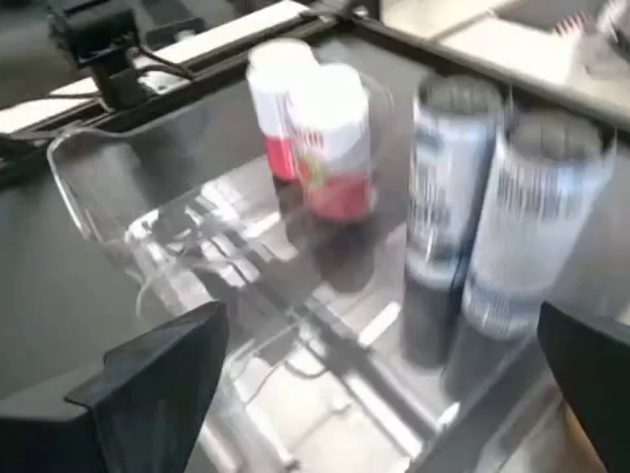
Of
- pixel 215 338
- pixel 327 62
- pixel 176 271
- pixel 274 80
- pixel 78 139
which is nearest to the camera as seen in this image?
pixel 215 338

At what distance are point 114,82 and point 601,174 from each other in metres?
0.55

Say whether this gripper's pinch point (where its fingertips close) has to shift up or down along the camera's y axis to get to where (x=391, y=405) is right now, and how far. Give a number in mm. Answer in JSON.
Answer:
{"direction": "down", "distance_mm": 96}

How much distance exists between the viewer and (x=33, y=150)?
529 mm

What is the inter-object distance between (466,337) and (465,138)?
0.507 ft

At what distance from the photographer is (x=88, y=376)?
66 mm

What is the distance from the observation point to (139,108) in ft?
1.88

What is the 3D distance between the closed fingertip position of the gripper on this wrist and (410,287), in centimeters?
24.7

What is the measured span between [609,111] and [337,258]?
13.82 inches

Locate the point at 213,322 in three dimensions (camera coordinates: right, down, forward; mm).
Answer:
(-23, 20, 99)

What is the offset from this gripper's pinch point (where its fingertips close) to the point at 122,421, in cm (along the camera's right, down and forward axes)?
(-4.8, 1.0, -4.0)

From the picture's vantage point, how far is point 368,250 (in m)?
0.38

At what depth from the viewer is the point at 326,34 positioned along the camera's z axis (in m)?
0.70

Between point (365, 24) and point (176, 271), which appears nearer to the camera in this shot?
point (176, 271)

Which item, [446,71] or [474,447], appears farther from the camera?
[446,71]

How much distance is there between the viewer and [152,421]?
7.6 centimetres

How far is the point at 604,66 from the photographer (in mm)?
1271

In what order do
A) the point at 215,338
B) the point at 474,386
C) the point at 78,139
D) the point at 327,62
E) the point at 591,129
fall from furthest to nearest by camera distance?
the point at 327,62 > the point at 78,139 > the point at 474,386 > the point at 591,129 > the point at 215,338

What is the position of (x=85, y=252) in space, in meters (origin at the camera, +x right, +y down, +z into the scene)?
(-0.223, 0.016, 0.428)

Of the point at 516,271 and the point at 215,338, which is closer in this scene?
the point at 215,338

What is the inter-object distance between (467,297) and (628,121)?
310 mm

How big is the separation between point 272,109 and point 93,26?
0.870 ft

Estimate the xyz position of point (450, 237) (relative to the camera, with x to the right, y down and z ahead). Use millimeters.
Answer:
(95, 1, 291)

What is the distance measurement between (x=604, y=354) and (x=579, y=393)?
13 millimetres

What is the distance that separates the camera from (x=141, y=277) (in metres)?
0.40

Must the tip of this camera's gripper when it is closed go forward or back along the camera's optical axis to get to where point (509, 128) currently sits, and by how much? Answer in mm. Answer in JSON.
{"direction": "forward", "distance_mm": 109}

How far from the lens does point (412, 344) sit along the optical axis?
31.3 cm
